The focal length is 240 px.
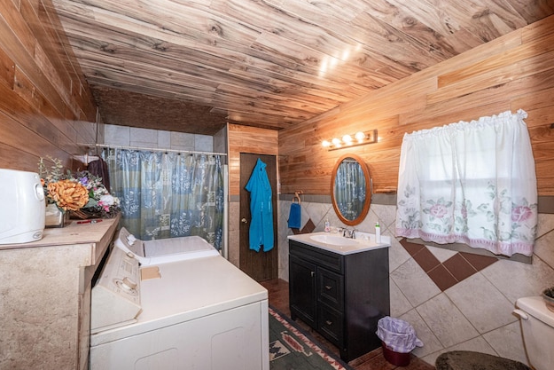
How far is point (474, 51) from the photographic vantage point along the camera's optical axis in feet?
5.29

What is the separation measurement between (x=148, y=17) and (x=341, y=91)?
1621 millimetres

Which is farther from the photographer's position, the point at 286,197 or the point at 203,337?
the point at 286,197

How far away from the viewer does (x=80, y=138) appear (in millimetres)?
1713

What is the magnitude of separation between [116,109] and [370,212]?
281 cm

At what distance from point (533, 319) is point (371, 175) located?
4.59 feet

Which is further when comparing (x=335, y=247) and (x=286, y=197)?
(x=286, y=197)

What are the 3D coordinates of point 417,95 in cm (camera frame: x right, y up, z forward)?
(113, 72, 193)

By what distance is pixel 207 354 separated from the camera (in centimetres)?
111

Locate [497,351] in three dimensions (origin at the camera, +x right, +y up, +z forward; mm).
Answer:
(1365, -1030, 1488)

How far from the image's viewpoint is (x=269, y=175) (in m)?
3.53

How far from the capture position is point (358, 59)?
1.70 meters

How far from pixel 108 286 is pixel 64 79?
3.85 ft

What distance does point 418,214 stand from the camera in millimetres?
1888

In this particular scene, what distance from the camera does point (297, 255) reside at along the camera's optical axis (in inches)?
95.8

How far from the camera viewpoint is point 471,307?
161 centimetres

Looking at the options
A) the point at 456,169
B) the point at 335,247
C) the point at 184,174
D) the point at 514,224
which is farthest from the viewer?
the point at 184,174

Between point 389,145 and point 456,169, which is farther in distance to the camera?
point 389,145

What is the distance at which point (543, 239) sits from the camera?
4.38ft

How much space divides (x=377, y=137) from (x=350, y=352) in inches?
72.0

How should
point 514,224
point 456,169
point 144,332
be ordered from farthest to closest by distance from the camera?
point 456,169, point 514,224, point 144,332

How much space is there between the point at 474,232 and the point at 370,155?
3.34 ft

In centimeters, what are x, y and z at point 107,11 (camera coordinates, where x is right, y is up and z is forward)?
(-85, 88, 122)
